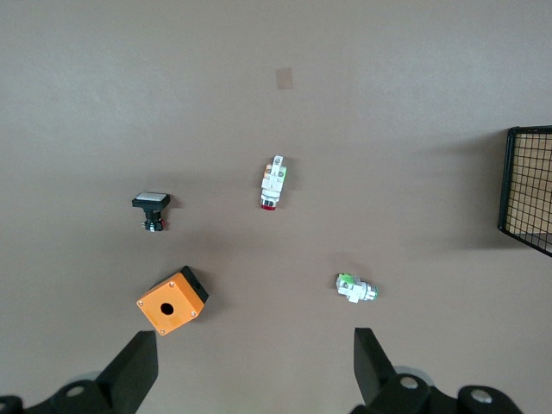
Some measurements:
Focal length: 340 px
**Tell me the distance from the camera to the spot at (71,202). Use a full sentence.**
In this image, the depth of the spot at (71,202) is roughly 563 millimetres.

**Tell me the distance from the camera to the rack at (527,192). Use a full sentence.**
In this image, the depth of the rack at (527,192) is roughly 471 millimetres.

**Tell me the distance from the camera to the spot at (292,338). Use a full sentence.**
In this image, the depth of the spot at (292,338) is roughly 595 millimetres.

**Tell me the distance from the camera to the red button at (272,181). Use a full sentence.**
In this image, the depth of the red button at (272,181) is roughly 495 millimetres.

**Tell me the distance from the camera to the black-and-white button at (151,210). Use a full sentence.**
In this image, the depth of the black-and-white button at (151,210) is roughly 529 millimetres.

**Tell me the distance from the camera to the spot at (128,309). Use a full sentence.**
In this image, the depth of the spot at (128,309) is roughly 606 millimetres.

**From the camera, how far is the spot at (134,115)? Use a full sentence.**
The camera sees the spot at (134,115) at a depth of 519 millimetres.

